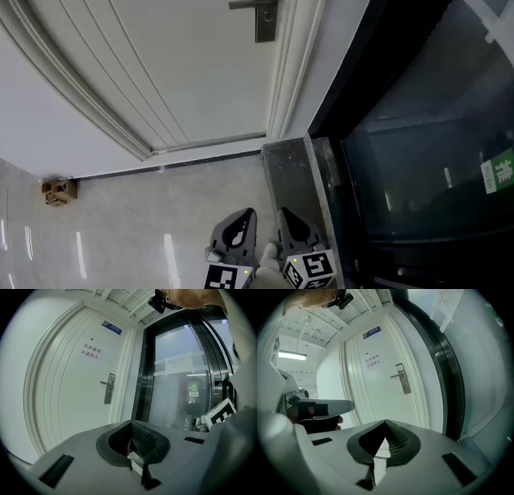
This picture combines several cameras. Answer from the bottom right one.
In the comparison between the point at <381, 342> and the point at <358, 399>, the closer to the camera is the point at <381, 342>.
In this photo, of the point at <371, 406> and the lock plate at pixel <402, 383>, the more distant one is the point at <371, 406>.
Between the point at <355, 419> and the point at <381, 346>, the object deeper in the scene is the point at <355, 419>.
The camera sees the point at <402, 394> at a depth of 24.7 inches.
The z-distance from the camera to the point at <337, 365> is 35.6 inches.
